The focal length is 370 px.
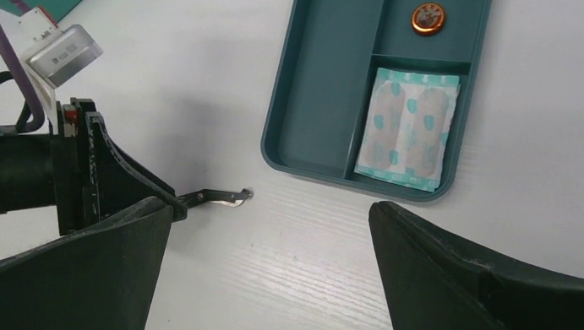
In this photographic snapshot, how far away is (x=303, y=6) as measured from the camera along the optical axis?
334 millimetres

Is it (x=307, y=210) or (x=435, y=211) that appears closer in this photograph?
(x=435, y=211)

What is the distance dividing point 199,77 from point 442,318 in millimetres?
347

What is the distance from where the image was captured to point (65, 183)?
0.238 metres

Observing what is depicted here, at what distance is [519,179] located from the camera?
0.881 feet

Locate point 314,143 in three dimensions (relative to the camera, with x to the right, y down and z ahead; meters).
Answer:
(0.020, -0.019, 0.327)

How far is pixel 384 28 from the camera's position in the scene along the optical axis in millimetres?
316

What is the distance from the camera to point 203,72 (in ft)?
1.253

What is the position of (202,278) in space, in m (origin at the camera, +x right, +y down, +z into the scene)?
(-0.088, 0.111, 0.353)

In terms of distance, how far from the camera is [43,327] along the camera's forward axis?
67 millimetres

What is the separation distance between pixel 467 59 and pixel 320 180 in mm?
149

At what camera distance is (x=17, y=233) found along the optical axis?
46.3 centimetres

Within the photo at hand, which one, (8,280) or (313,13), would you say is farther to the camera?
(313,13)

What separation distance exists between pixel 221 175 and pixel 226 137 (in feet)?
0.123

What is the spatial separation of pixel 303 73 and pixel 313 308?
8.22 inches

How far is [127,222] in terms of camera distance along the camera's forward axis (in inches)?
4.30

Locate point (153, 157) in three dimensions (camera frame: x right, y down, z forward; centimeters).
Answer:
(-15.2, -0.8, 39.2)

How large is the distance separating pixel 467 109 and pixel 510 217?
0.084m

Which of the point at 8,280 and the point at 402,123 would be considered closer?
the point at 8,280

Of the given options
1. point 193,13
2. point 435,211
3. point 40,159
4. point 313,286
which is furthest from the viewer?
point 193,13

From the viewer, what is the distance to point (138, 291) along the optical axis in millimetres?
115

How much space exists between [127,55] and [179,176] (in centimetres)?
17.2

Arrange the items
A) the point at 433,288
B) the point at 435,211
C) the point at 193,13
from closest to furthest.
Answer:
the point at 433,288 → the point at 435,211 → the point at 193,13
